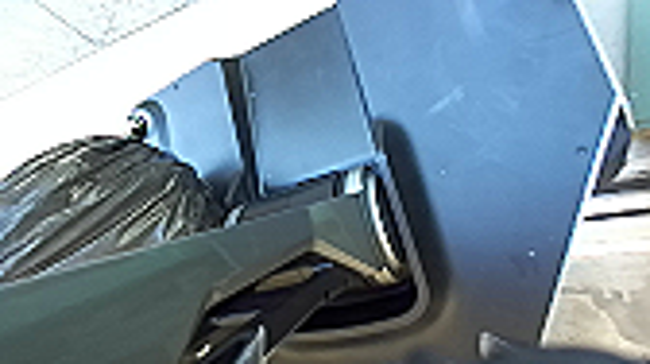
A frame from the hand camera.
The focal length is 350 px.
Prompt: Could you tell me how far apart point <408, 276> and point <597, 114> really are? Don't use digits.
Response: Twenty-four centimetres

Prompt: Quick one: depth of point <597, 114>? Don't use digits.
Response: Thirty-three centimetres

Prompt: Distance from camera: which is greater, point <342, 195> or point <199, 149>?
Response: Point <199, 149>

